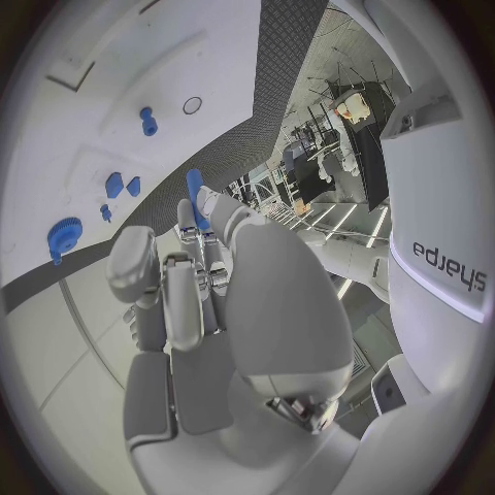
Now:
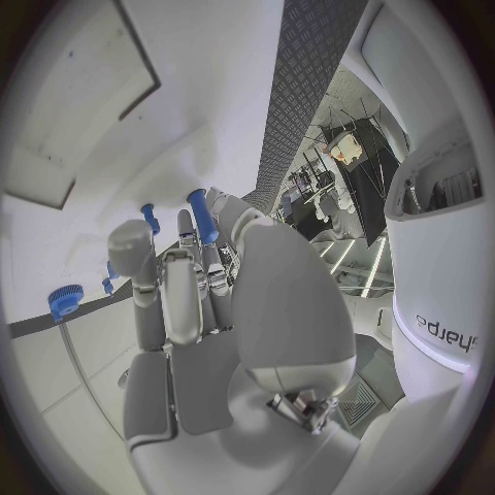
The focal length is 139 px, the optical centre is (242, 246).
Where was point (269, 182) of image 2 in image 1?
[266, 115]
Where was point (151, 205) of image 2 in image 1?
[149, 109]
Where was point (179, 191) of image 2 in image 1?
[177, 96]
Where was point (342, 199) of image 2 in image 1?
[347, 161]
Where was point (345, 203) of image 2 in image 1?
[350, 165]
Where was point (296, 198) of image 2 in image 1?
[299, 154]
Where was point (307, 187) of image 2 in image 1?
[311, 143]
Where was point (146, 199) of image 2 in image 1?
[146, 102]
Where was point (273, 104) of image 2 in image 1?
[265, 24]
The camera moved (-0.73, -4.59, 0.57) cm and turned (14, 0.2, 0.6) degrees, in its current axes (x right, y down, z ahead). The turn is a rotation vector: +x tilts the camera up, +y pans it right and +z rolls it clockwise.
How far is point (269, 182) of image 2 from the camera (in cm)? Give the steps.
In image 1: (266, 115)
Lens distortion: too large to triangulate
Depth by eye: about 25.6 cm
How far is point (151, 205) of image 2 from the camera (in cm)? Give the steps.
In image 1: (149, 109)
Lens distortion: too large to triangulate
Depth by eye: about 9.9 cm
